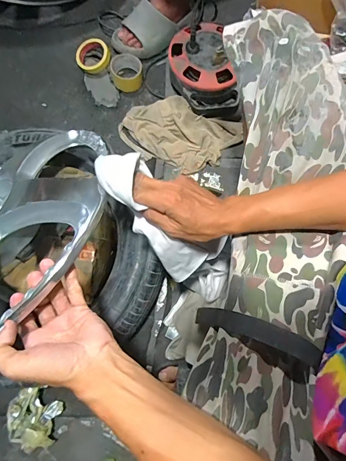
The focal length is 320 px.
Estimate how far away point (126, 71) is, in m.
0.830
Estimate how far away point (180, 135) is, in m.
0.802
